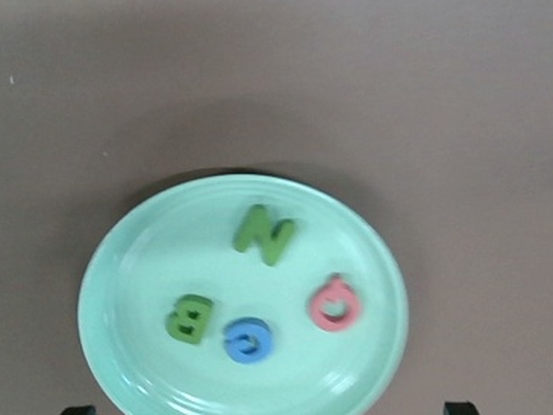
The depth of the spot at pixel (x=411, y=267) is 376 millimeters.
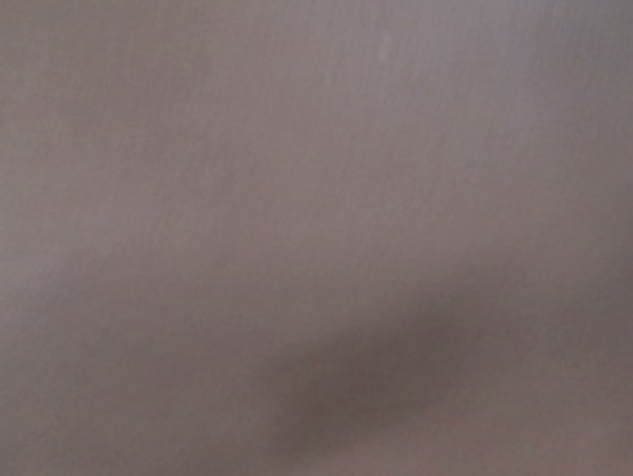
The depth of the spot at pixel (x=201, y=325) is 208 millimeters.
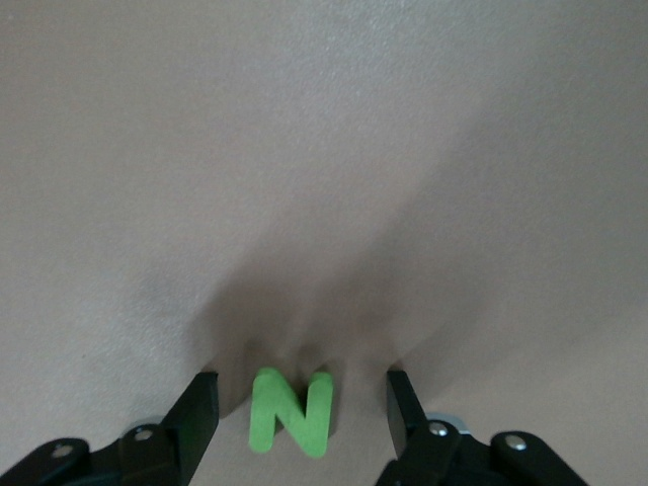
The depth of the spot at pixel (x=189, y=39) is 134 millimeters.
